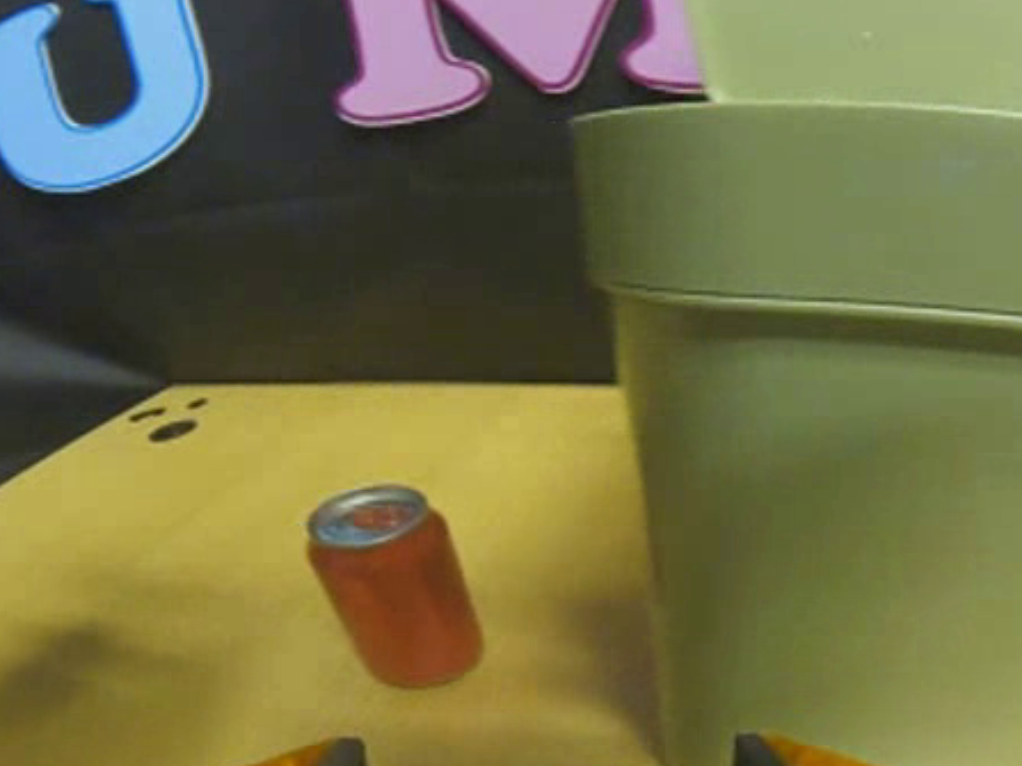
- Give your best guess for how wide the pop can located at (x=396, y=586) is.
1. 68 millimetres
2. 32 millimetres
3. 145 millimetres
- 1. 68 millimetres
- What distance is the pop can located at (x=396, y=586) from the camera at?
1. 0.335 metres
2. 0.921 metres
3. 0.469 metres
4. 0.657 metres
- 1. 0.335 metres
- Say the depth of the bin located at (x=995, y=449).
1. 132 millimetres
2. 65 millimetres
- 1. 132 millimetres
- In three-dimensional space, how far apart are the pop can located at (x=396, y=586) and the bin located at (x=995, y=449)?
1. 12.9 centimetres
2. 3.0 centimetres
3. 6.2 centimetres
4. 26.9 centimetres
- 4. 26.9 centimetres
